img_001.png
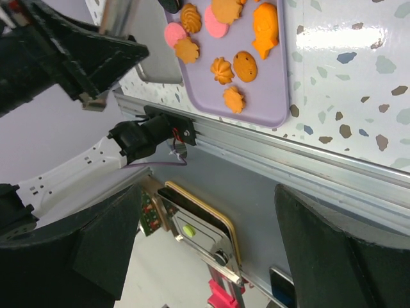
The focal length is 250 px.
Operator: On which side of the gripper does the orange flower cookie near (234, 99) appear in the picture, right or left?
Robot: Right
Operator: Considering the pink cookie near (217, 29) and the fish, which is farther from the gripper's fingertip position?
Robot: The pink cookie
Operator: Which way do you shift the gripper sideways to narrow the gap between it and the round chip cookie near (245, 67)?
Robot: Right
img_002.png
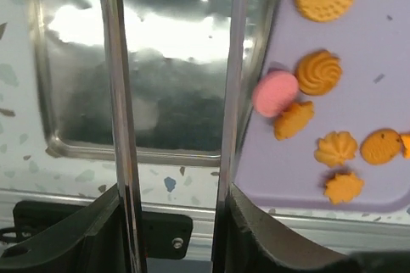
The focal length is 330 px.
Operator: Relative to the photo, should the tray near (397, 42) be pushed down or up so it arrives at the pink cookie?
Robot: Down
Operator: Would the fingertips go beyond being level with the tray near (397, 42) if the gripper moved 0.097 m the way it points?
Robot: No
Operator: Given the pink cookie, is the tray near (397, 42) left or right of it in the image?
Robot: Right
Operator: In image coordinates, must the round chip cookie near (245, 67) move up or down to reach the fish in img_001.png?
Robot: Up
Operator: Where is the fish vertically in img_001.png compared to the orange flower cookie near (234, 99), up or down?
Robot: Up
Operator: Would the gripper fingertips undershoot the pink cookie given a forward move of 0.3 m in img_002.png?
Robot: No
